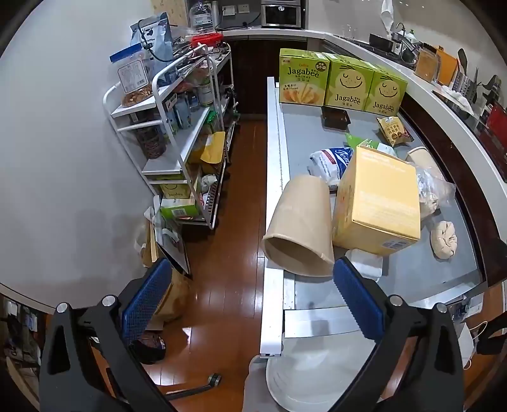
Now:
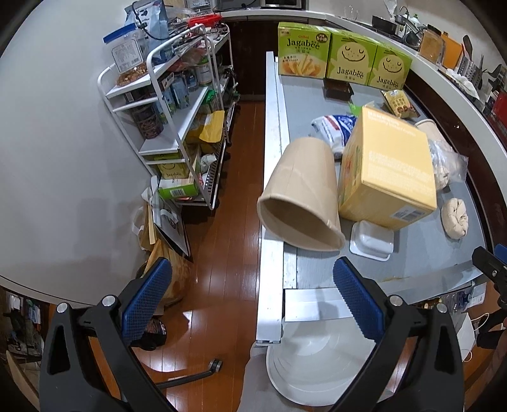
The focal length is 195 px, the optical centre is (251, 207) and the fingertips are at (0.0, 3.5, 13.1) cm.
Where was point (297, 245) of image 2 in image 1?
[295, 272]
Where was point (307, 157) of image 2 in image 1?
[306, 197]
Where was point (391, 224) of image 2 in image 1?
[380, 252]
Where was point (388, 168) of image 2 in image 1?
[377, 206]
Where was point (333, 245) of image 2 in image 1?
[327, 272]
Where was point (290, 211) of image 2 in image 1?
[290, 246]
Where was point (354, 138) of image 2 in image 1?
[348, 175]
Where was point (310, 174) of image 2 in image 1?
[308, 213]
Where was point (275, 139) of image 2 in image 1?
[276, 173]
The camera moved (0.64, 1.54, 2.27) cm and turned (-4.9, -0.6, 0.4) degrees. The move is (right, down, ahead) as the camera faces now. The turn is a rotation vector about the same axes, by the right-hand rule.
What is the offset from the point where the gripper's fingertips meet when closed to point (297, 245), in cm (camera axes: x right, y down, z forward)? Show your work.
Match in image 1: (295, 272)
Lens distortion: too large to triangulate
Depth by eye ≈ 16.0 cm
Right of the camera ≈ 3.9 cm
Down from the camera ≈ 3.3 cm
Offset = (right, down, depth) - fingertips = (3.9, 3.3, 16.0) - (0.0, 3.5, 13.1) = (3.9, -0.2, 2.9) cm
Between the fingers? no
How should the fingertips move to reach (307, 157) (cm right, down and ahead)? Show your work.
Match in image 1: (306, 197)
Lens distortion: small
Without the rotation = (306, 197) rotated by (4.9, 0.6, -0.4) degrees = (309, 180)
Shift in y = 180 - 157 = 23 px
Pixels from centre = 180 - 207 = -27 px
Depth = (focal length × move down - pixels from centre × move ahead) / shift = (195 × 1.54 - (-27) × 2.27) / 23 = (300.3 - (-61.29)) / 23 = 361.59 / 23 = 15.7 cm
Right of the camera ≈ 4.8 cm
Down from the camera ≈ -4.2 cm
Offset = (right, down, depth) - fingertips = (4.8, -4.2, 15.7) - (0.0, 3.5, 13.1) = (4.8, -7.7, 2.6) cm
Between the fingers? no
